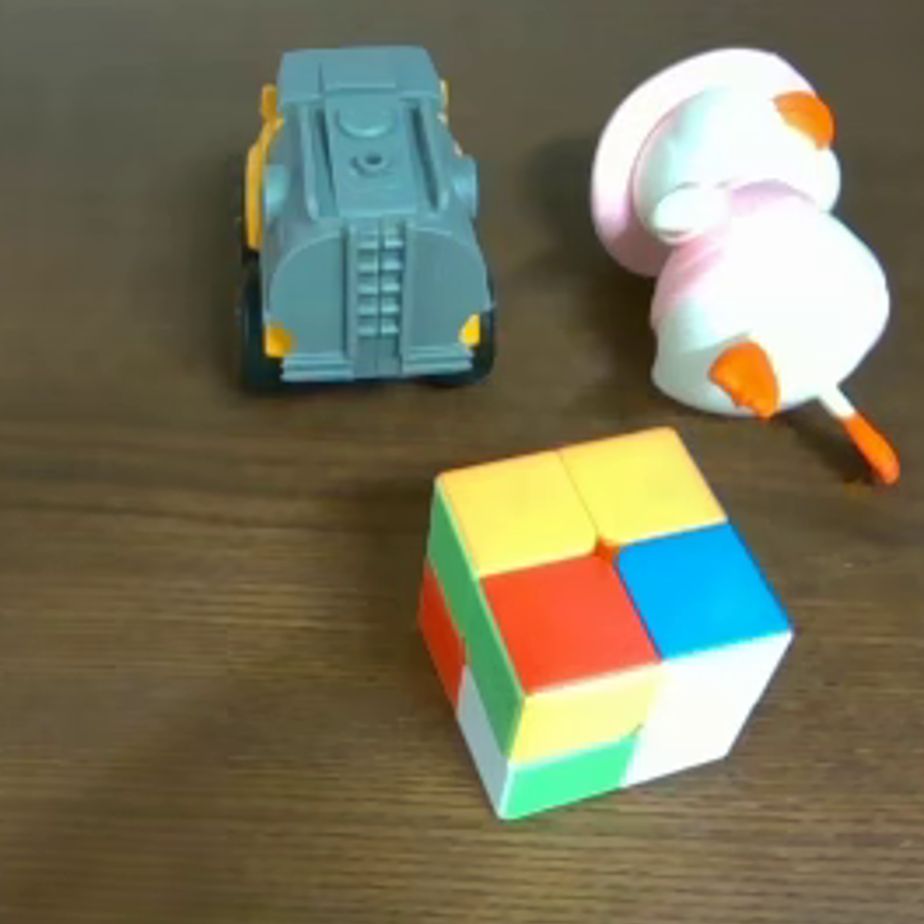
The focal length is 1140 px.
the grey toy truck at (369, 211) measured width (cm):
5.3
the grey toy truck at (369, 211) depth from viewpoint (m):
0.242
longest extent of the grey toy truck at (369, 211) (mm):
82
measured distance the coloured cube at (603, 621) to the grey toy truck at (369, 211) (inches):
3.9
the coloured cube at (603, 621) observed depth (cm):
19.6
